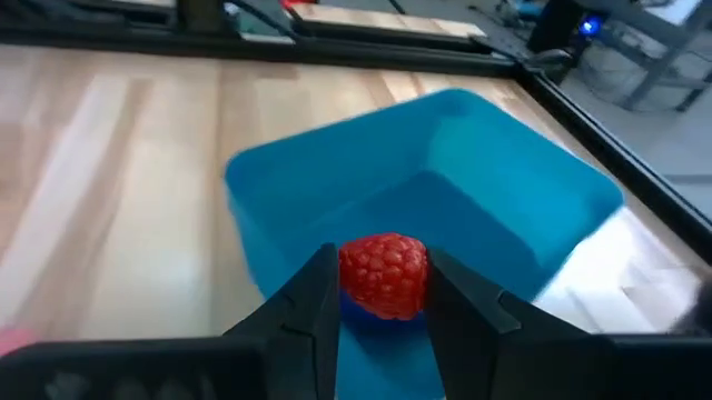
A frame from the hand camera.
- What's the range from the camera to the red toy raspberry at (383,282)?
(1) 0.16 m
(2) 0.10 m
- 2
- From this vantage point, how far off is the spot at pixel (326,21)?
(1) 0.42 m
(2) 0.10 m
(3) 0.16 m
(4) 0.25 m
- 1
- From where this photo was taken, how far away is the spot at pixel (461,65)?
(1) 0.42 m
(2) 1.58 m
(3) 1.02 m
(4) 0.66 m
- 1
